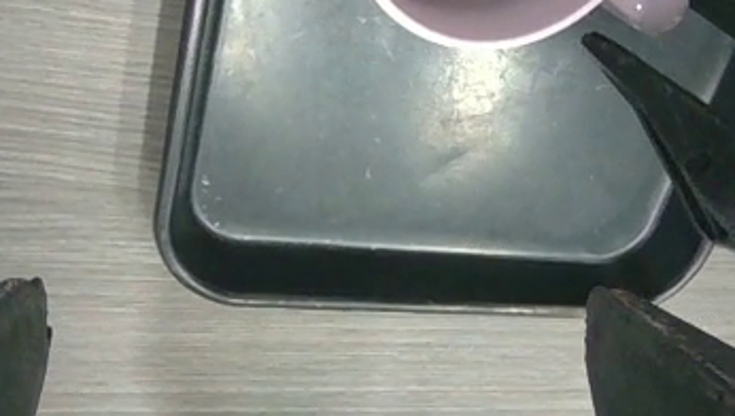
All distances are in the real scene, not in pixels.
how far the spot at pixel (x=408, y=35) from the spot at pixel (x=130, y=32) The distance is about 10.2 centimetres.
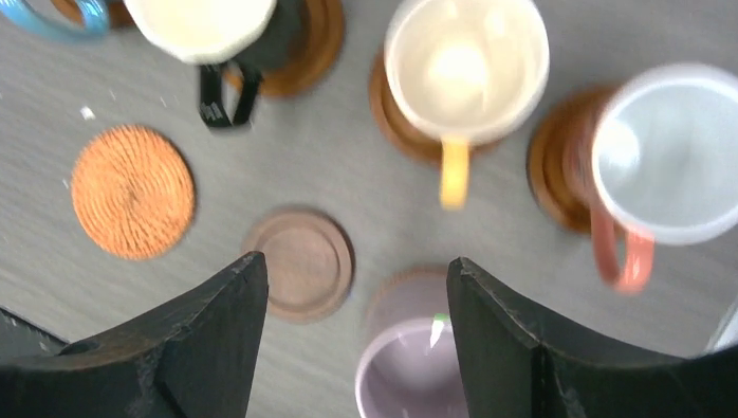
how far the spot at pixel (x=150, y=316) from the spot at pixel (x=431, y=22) The distance is about 21.1 centimetres.
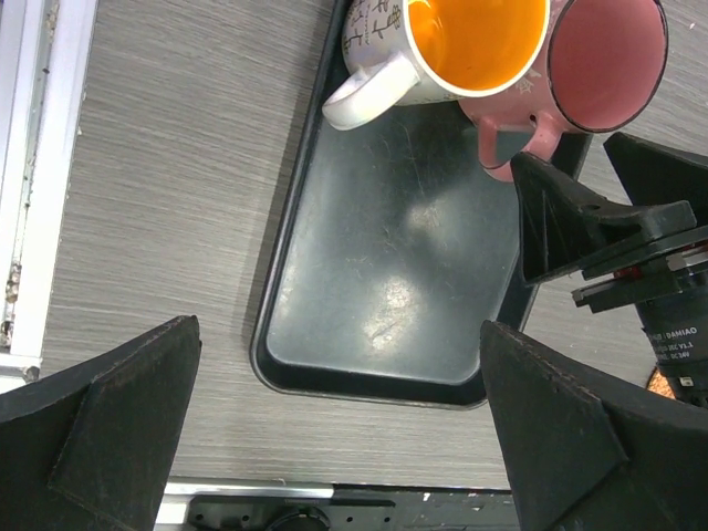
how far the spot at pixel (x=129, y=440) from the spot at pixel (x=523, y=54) The distance is about 27.3 centimetres.
